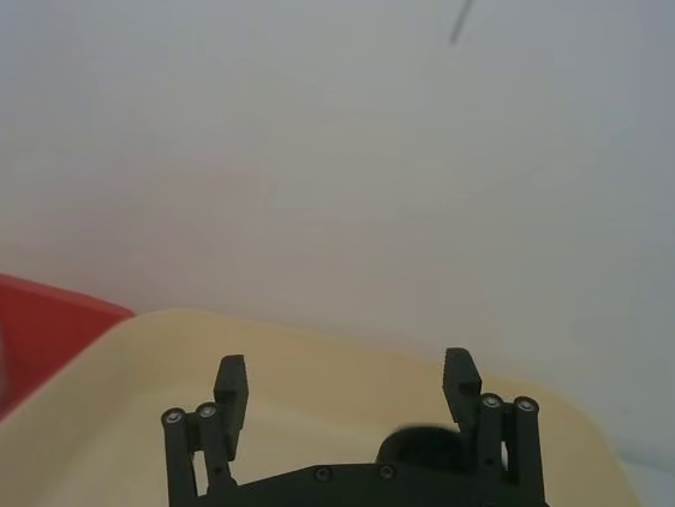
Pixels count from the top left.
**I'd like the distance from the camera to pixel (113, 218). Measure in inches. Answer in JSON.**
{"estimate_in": 17.3}

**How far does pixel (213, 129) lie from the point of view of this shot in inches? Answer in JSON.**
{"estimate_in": 14.9}

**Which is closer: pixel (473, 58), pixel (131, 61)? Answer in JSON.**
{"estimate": "pixel (473, 58)"}

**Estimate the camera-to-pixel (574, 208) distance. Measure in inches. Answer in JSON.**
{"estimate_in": 13.0}

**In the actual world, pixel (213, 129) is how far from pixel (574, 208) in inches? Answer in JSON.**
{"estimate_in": 10.9}

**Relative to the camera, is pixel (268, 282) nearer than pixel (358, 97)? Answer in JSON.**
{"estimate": false}

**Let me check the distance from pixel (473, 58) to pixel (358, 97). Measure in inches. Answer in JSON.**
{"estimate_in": 3.2}

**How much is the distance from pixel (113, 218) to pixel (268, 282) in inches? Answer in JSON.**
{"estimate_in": 6.4}

